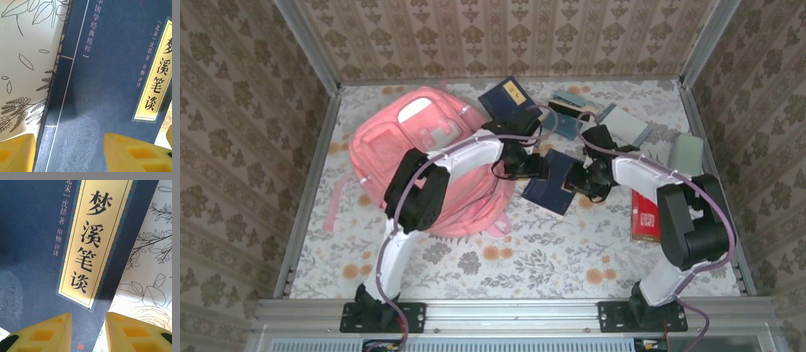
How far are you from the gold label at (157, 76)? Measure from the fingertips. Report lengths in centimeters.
About 10.1cm
